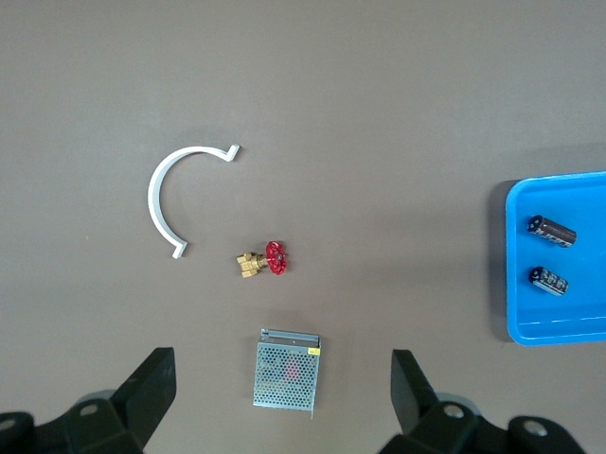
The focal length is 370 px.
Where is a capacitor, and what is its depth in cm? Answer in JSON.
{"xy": [543, 227], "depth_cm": 54.5}
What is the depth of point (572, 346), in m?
0.604
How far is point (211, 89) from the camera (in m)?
0.554
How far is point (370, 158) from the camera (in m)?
0.565
